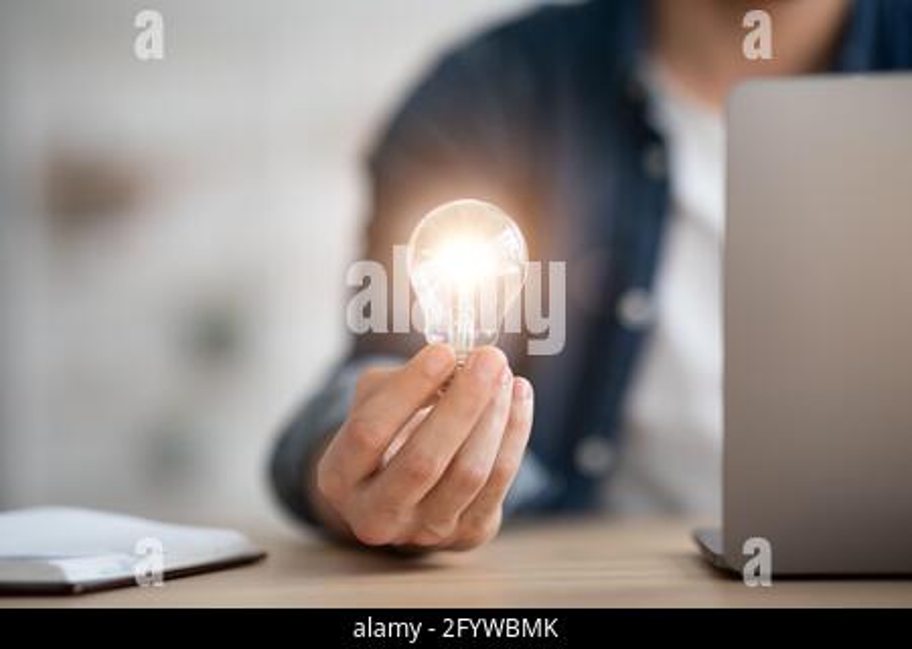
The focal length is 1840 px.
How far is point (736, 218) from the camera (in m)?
0.84
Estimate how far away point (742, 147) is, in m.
0.85
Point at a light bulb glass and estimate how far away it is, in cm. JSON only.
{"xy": [467, 272], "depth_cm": 91.8}
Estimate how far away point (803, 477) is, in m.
0.84
